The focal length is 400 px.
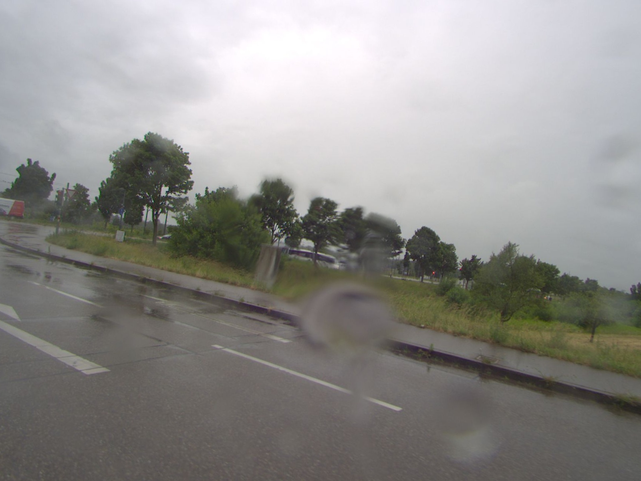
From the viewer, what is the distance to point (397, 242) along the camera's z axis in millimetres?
69020

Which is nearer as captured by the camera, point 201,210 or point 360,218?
point 201,210

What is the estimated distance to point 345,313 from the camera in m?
10.4

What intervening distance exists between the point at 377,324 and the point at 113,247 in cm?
1654

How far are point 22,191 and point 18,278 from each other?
62.9 meters

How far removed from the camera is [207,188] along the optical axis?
4362 cm

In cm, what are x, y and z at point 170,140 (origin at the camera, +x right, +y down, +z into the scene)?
(-1298, -831, 3505)

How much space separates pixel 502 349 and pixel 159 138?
32.6m

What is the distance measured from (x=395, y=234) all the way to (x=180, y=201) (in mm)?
40846

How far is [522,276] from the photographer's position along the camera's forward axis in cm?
3512

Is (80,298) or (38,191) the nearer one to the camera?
(80,298)

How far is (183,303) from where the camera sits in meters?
9.56

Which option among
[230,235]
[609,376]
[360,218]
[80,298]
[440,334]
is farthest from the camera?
[360,218]

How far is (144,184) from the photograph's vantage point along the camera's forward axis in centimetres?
3408

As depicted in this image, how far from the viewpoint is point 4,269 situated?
35.0ft

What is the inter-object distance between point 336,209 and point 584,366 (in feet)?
162

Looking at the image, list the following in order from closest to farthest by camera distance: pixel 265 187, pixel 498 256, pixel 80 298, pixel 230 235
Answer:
1. pixel 80 298
2. pixel 230 235
3. pixel 498 256
4. pixel 265 187

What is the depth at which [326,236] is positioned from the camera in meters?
53.4

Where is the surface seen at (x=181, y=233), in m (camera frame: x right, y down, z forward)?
(-9.94, -0.49, 28.76)

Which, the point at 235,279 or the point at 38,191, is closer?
the point at 235,279

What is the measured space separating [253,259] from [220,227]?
3415mm

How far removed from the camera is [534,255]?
36248 mm

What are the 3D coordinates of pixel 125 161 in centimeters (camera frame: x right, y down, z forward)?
(-1633, -635, 3394)
